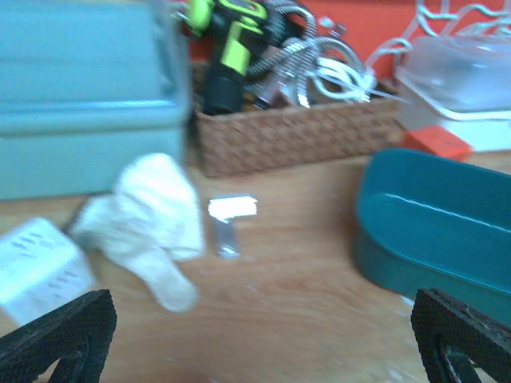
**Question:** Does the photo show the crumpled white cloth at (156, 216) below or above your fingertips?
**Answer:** The crumpled white cloth at (156, 216) appears above the fingertips in the photo.

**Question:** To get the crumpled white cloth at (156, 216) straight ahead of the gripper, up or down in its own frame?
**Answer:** Move the gripper down.

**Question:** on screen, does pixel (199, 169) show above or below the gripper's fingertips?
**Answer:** Pixel (199, 169) appears above the gripper's fingertips in the picture.

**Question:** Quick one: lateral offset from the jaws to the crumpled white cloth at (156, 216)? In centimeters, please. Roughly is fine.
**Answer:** Should be 10 centimeters to the left.

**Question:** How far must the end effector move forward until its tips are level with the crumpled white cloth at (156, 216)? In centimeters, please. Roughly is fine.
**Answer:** Something like 18 centimeters.

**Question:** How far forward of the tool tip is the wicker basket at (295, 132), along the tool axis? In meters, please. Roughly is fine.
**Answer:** 0.30 meters or so.

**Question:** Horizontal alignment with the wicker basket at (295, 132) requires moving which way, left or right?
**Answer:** Easy: right.

